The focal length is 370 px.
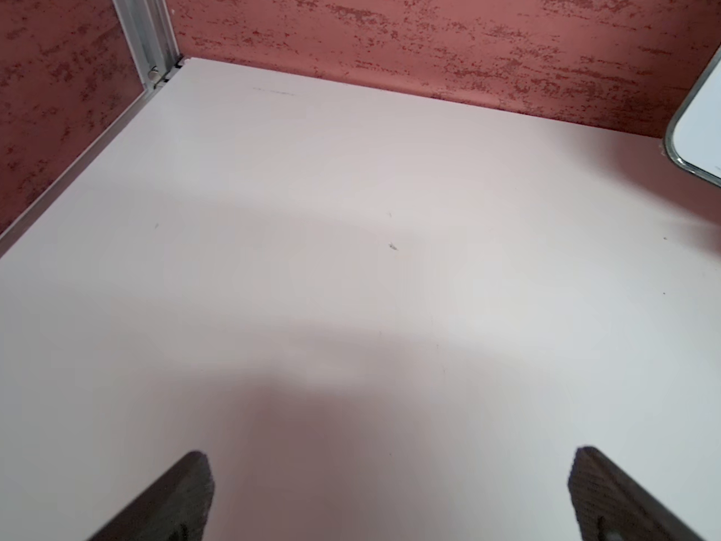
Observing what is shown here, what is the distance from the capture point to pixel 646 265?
0.876 feet

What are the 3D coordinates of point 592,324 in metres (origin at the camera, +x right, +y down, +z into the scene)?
(0.152, 0.033, 0.233)

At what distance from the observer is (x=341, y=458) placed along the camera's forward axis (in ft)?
0.594

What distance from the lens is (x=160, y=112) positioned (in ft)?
1.116

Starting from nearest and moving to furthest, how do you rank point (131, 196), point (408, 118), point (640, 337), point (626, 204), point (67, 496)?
point (67, 496) → point (640, 337) → point (131, 196) → point (626, 204) → point (408, 118)

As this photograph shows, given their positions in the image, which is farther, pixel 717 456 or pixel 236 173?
pixel 236 173

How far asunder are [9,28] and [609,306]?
0.458 m

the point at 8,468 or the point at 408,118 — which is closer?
the point at 8,468

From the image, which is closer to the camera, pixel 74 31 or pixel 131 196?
pixel 131 196

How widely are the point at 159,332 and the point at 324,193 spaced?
0.141 meters

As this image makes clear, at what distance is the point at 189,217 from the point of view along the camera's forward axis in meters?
0.266

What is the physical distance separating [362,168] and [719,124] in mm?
253

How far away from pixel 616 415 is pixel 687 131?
190 mm

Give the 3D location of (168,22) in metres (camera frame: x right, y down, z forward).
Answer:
(-0.196, -0.240, 0.393)

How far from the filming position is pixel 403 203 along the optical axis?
0.952ft

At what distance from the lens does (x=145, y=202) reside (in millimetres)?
272

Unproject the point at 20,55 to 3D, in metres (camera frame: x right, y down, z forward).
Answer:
(-0.249, -0.149, 0.292)

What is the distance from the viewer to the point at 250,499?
170 millimetres

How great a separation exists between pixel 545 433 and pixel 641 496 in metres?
0.132

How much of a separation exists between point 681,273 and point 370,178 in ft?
0.818

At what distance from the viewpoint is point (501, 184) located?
31.4 cm

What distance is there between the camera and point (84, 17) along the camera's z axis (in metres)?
0.334

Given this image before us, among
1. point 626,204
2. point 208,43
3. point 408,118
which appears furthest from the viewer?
point 208,43
